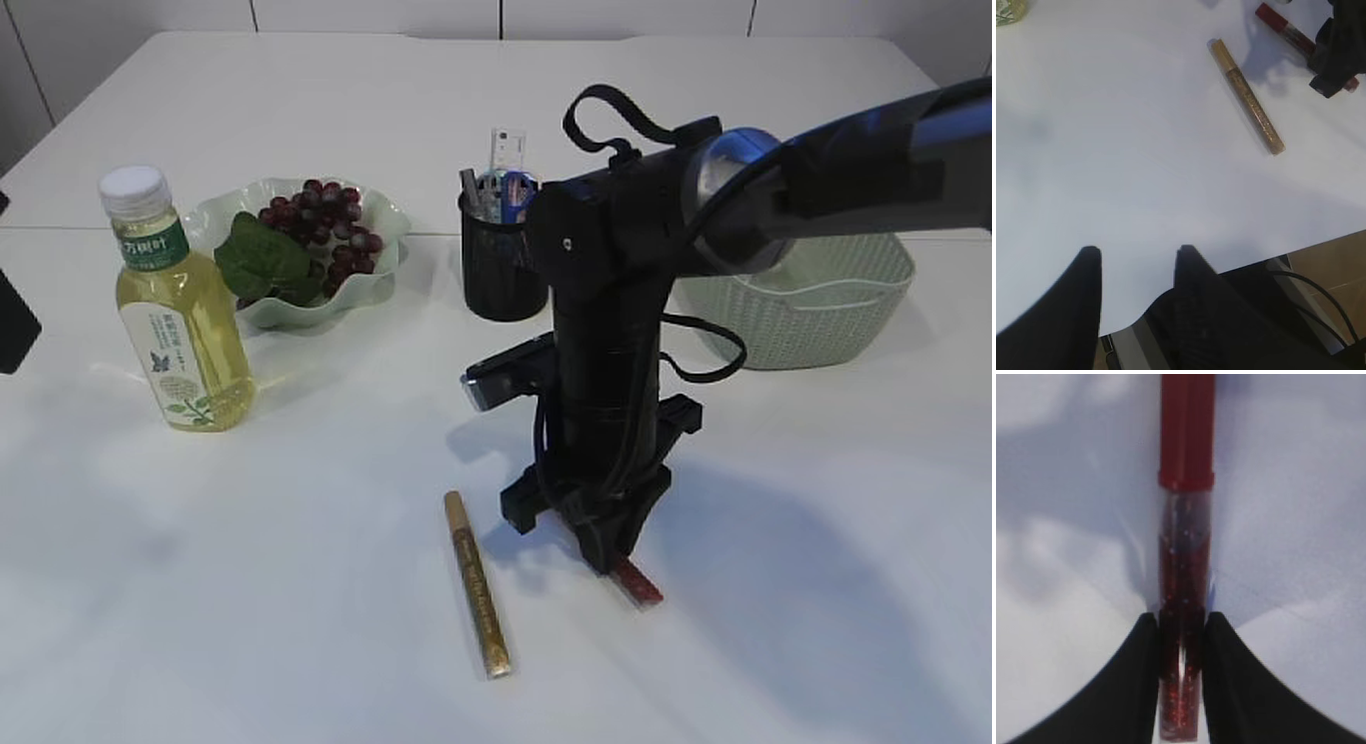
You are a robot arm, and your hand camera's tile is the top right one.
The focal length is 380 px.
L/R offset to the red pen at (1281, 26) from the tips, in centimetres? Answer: 14.5 centimetres right
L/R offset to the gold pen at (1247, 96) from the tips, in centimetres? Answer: 11.0 centimetres right
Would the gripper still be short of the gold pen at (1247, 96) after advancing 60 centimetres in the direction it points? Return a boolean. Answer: false
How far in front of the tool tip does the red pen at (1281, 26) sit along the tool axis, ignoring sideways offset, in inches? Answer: 12.2 inches
